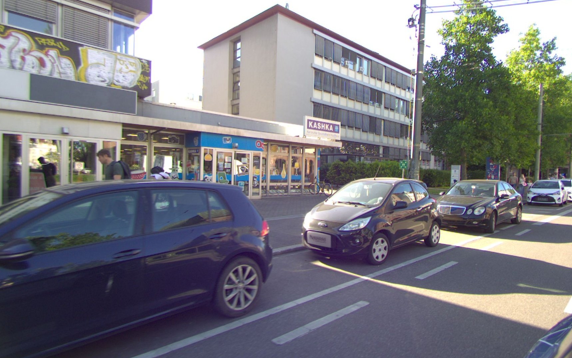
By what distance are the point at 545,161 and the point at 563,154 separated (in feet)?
19.4

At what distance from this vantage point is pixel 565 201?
1911cm

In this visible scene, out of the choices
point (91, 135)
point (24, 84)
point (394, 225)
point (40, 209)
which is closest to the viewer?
point (40, 209)

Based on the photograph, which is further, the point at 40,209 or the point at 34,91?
the point at 34,91

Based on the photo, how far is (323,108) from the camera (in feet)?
112

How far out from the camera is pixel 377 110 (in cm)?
4158

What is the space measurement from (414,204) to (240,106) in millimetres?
29034

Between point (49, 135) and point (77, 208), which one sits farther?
point (49, 135)

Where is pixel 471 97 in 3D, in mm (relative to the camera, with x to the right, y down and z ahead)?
(12361, -5249, 22096)

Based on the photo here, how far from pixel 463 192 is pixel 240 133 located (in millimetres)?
8915

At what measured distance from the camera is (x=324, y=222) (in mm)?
5921

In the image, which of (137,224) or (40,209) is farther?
(137,224)

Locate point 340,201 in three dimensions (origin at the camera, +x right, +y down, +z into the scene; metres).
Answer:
(1.07, 0.42, 6.57)

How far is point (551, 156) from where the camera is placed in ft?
136

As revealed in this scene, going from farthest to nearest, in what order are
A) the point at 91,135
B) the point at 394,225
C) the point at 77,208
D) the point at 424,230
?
1. the point at 91,135
2. the point at 424,230
3. the point at 394,225
4. the point at 77,208

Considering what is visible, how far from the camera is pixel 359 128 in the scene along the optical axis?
38956mm

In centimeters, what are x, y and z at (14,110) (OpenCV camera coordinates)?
(-764, -186, 924)

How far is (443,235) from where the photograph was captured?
8486 mm

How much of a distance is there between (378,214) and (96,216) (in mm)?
4310

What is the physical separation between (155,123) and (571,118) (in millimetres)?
38683

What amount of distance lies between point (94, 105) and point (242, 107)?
23396mm

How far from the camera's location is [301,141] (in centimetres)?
1716

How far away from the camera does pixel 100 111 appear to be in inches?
417
